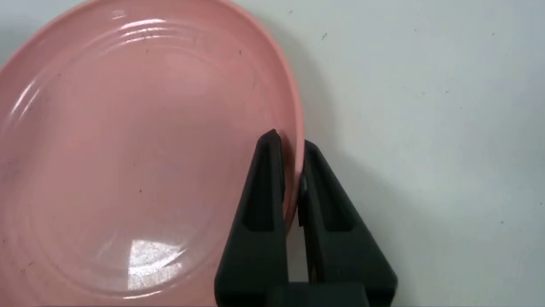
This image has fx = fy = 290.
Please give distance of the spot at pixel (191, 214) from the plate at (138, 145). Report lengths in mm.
roughly 51 millimeters

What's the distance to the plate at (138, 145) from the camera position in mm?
That's 162 millimeters.

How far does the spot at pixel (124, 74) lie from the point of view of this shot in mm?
Around 167 millimeters.

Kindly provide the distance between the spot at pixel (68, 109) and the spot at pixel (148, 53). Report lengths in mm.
Just about 58 millimeters.

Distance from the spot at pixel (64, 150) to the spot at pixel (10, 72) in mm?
55 millimeters or so.

